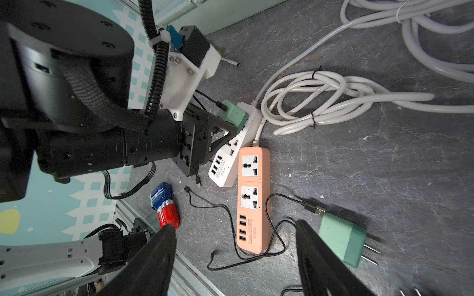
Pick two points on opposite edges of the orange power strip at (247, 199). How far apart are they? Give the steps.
Physical size ≈ 5.0 cm
Opposite edges: (237, 199), (265, 200)
Apparent size = √((265 − 237)² + (200 − 199)²) = 28 px
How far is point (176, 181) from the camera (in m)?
0.47
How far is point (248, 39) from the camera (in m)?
0.38
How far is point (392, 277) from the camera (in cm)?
18.8
